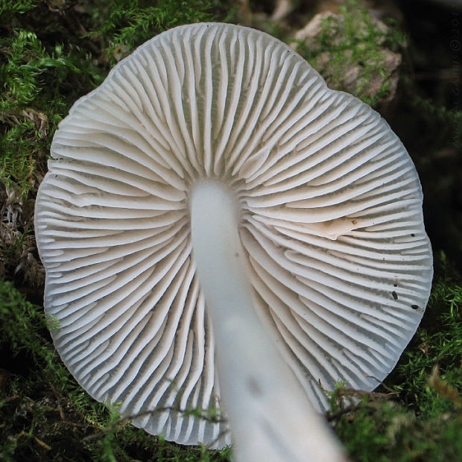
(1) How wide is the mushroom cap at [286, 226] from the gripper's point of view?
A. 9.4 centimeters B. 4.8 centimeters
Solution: B. 4.8 centimeters
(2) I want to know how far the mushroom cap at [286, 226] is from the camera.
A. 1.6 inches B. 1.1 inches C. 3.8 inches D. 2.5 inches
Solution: C. 3.8 inches
